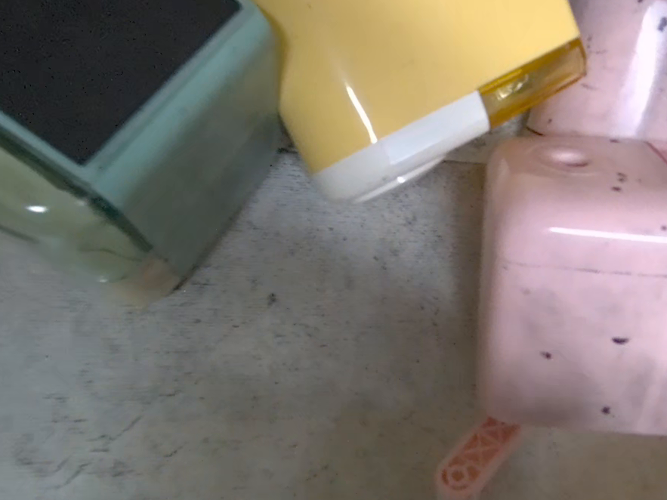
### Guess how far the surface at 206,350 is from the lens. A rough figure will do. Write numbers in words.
Seventeen centimetres

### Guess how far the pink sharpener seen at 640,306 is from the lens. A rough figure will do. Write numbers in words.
Ten centimetres

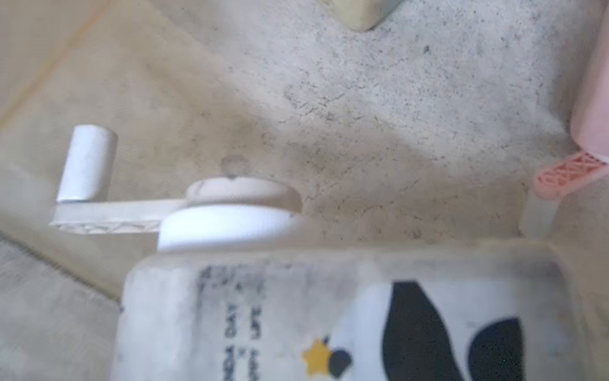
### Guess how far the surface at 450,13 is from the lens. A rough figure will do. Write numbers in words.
Twenty centimetres

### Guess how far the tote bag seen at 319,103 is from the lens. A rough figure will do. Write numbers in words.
Nineteen centimetres

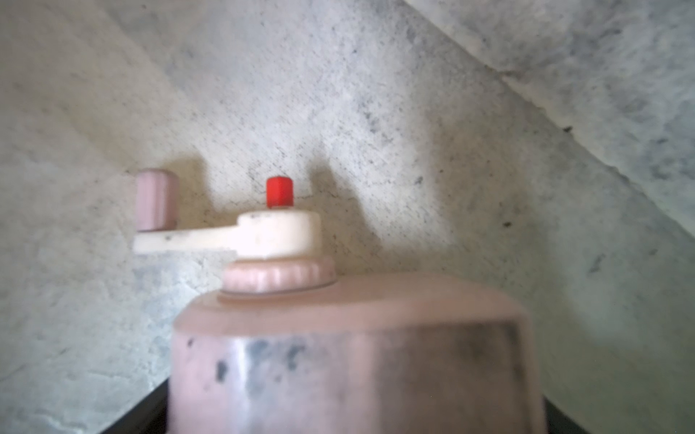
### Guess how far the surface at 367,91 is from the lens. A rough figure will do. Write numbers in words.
Eleven centimetres

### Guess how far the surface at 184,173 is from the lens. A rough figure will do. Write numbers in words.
Ten centimetres

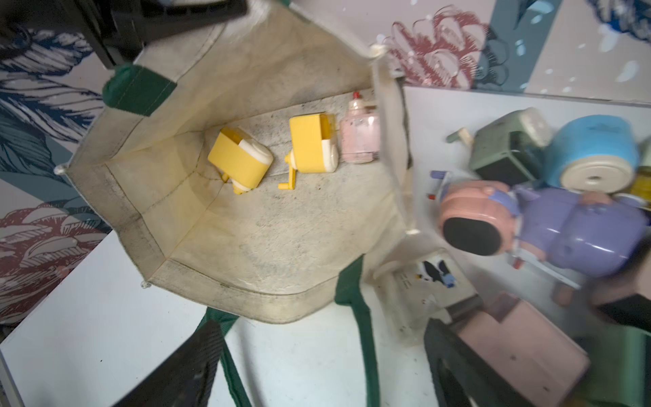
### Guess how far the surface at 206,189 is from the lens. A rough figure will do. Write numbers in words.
Thirty-eight centimetres

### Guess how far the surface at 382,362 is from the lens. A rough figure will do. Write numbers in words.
Twenty-four centimetres

